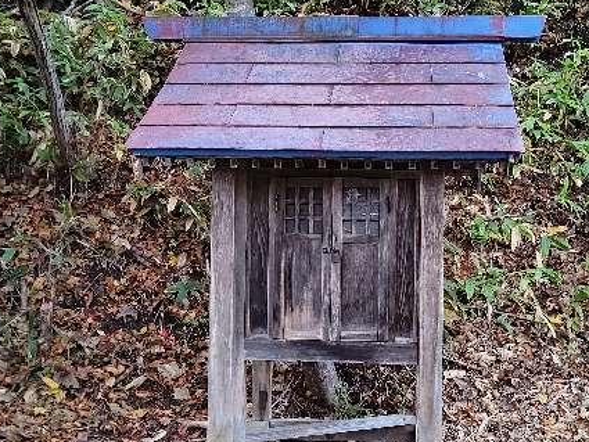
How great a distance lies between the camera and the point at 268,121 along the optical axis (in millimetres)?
5582

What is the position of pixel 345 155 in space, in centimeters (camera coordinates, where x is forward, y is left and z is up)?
(530, -33, 41)

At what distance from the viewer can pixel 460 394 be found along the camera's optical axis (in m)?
8.48

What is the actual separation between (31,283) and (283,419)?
11.4 ft

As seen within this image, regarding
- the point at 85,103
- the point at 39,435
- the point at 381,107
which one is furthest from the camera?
the point at 85,103

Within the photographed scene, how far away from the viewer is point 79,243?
9.83 m

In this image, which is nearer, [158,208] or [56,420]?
[56,420]

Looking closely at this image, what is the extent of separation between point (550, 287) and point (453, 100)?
16.0 ft

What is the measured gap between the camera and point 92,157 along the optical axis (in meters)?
10.6

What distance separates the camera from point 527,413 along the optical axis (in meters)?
8.19

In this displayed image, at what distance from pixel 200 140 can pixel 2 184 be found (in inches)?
230

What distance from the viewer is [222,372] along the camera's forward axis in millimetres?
6116

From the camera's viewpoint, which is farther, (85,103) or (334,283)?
(85,103)

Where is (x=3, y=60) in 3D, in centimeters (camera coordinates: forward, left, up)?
(1129, 383, 212)

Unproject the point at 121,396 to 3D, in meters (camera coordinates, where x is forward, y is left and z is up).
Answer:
(8.37, 1.73, -1.76)

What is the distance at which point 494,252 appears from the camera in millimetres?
10099

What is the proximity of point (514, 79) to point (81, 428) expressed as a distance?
7767 millimetres

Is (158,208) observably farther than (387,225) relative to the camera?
Yes

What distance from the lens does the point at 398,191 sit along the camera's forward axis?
5.99 metres

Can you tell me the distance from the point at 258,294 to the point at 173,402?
8.89 ft

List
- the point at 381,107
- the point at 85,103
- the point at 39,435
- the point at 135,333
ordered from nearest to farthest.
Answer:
the point at 381,107 < the point at 39,435 < the point at 135,333 < the point at 85,103

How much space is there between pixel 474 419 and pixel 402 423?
57.9 inches

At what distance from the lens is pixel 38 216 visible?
10.1 meters
